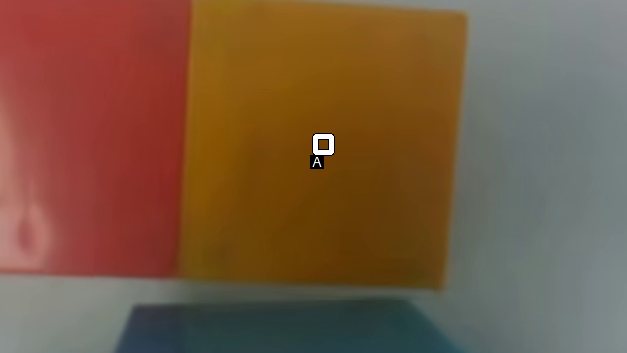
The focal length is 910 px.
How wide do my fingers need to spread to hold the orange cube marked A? 1.5 inches
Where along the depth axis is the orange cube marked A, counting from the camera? 5.0 inches
